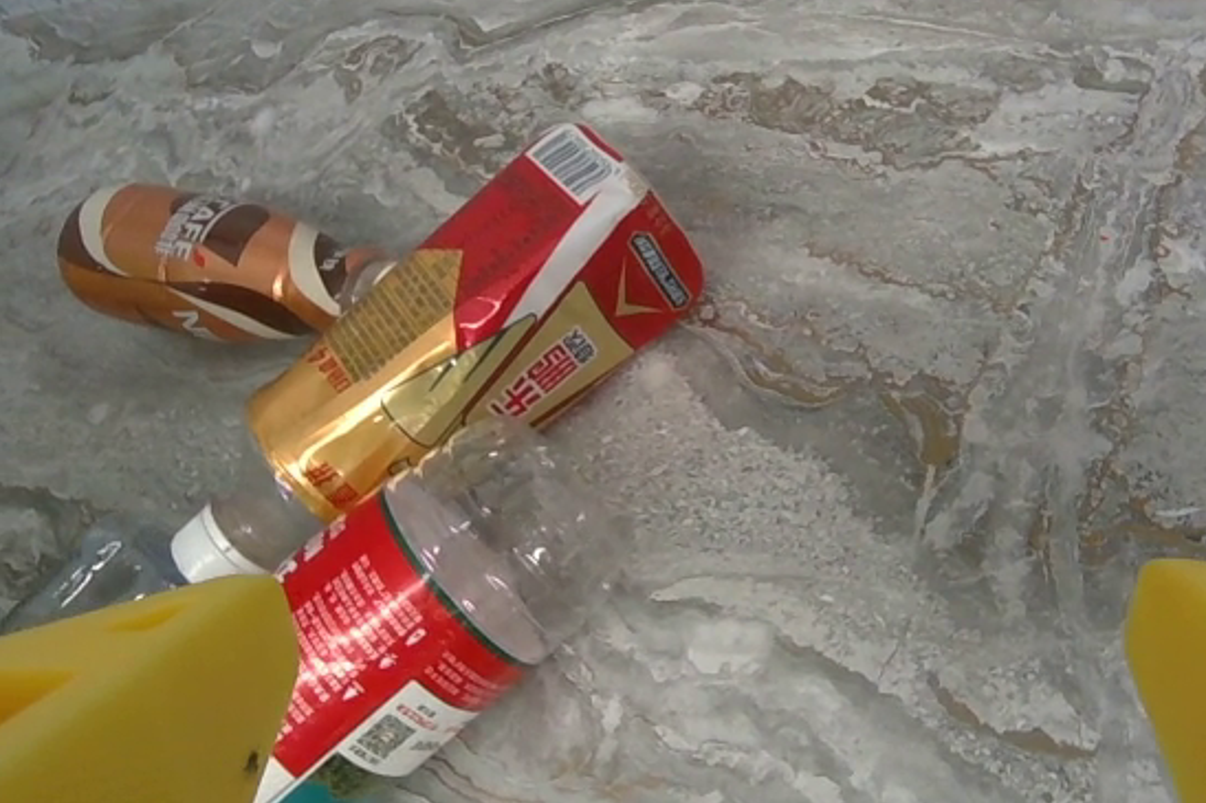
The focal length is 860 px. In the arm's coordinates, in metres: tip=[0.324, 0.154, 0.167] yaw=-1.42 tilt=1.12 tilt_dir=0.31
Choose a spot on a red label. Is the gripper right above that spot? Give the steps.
Red label: at (377, 630)
Spot straight below the gripper: (909, 782)
Error right in the image ≈ -0.114 m
Error up in the image ≈ 0.033 m
Image right, in the arm's axes = (cos(yaw), sin(yaw)) = (cos(-1.42), sin(-1.42)) = (0.150, -0.989)
Image up, in the arm's axes = (-sin(yaw), cos(yaw)) = (0.989, 0.150)
Move = error right × image right + error up × image up = -0.114 × (0.150, -0.989) + 0.033 × (0.989, 0.150) = (0.016, 0.118) m
Goal = tip + move = (0.324, 0.154) + (0.016, 0.118) = (0.340, 0.272) m
Distance to move = √(0.016² + 0.118²) = 0.119 m
Lined up (within 0.02 m)? 0.119 ≥ 0.02, so no
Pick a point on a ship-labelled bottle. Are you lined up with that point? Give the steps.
Ship-labelled bottle: at (430, 597)
Spot straight below the gripper: (909, 782)
Error right in the image ≈ -0.102 m
Error up in the image ≈ 0.039 m
Image right, in the arm's axes = (cos(yaw), sin(yaw)) = (cos(-1.42), sin(-1.42)) = (0.150, -0.989)
Image up, in the arm's axes = (-sin(yaw), cos(yaw)) = (0.989, 0.150)
Move = error right × image right + error up × image up = -0.102 × (0.150, -0.989) + 0.039 × (0.989, 0.150) = (0.023, 0.107) m
Goal = tip + move = (0.324, 0.154) + (0.023, 0.107) = (0.347, 0.261) m
Distance to move = √(0.023² + 0.107²) = 0.109 m
Lined up (within 0.02 m)? 0.109 ≥ 0.02, so no
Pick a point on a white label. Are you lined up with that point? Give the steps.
White label: at (412, 724)
Spot straight below the gripper: (909, 782)
Error right in the image ≈ -0.113 m
Error up in the image ≈ 0.014 m
Image right, in the arm's axes = (cos(yaw), sin(yaw)) = (cos(-1.42), sin(-1.42)) = (0.150, -0.989)
Image up, in the arm's axes = (-sin(yaw), cos(yaw)) = (0.989, 0.150)
Move = error right × image right + error up × image up = -0.113 × (0.150, -0.989) + 0.014 × (0.989, 0.150) = (-0.003, 0.114) m
Goal = tip + move = (0.324, 0.154) + (-0.003, 0.114) = (0.321, 0.268) m
Distance to move = √((-0.003)² + 0.114²) = 0.114 m
Lined up (within 0.02 m)? 0.114 ≥ 0.02, so no
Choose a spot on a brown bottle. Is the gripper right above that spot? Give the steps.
Brown bottle: at (210, 267)
Spot straight below the gripper: (909, 782)
Error right in the image ≈ -0.225 m
Error up in the image ≈ 0.176 m
Image right, in the arm's axes = (cos(yaw), sin(yaw)) = (cos(-1.42), sin(-1.42)) = (0.150, -0.989)
Image up, in the arm's axes = (-sin(yaw), cos(yaw)) = (0.989, 0.150)
Move = error right × image right + error up × image up = -0.225 × (0.150, -0.989) + 0.176 × (0.989, 0.150) = (0.140, 0.249) m
Goal = tip + move = (0.324, 0.154) + (0.140, 0.249) = (0.464, 0.403) m
Distance to move = √(0.140² + 0.249²) = 0.286 m
Lined up (within 0.02 m)? 0.286 ≥ 0.02, so no
